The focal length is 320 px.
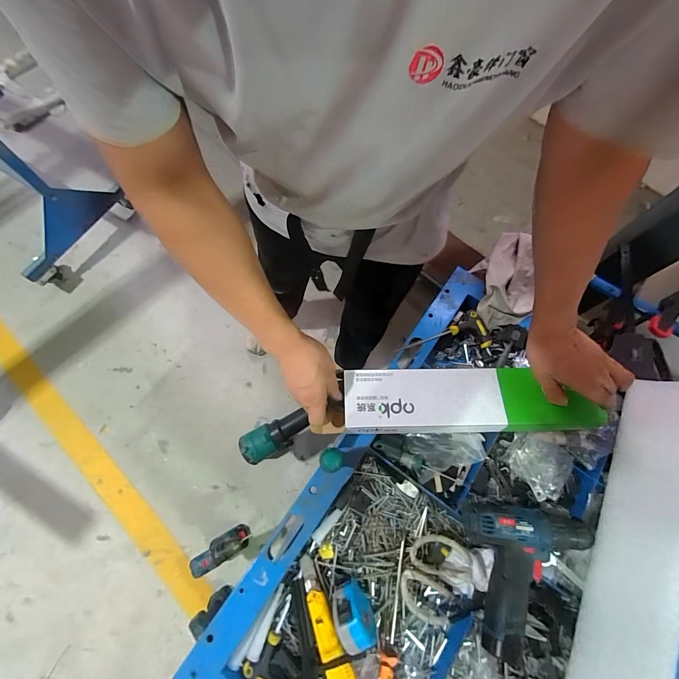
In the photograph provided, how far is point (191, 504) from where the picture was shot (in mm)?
1172

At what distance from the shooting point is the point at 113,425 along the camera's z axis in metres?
1.26

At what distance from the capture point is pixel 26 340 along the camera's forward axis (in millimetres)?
1348

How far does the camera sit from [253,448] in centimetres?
97.3

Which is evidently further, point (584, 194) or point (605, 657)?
point (605, 657)

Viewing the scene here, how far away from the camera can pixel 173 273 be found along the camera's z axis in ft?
4.94

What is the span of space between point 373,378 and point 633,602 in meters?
0.43

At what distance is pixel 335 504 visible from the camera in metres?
0.51

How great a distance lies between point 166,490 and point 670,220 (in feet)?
5.39

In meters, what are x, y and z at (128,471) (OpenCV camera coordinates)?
(-0.783, 0.489, 1.199)

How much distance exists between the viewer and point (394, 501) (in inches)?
20.63

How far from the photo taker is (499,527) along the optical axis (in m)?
0.46

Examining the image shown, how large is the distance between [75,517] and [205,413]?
561mm

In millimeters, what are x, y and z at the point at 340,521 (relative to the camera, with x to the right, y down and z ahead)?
(2, 292, 518)

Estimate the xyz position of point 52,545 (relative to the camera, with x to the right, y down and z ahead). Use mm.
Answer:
(-995, 711, 1118)

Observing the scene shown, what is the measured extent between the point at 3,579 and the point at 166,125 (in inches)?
63.41

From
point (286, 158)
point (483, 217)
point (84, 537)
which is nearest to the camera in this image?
point (286, 158)

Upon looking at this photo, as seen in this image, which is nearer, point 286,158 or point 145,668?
point 286,158

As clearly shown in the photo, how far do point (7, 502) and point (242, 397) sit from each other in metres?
0.86

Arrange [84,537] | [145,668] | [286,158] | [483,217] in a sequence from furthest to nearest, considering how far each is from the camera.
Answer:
[483,217]
[84,537]
[145,668]
[286,158]

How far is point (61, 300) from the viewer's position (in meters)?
1.42

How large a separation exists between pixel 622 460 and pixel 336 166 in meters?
0.58

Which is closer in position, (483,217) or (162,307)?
(162,307)
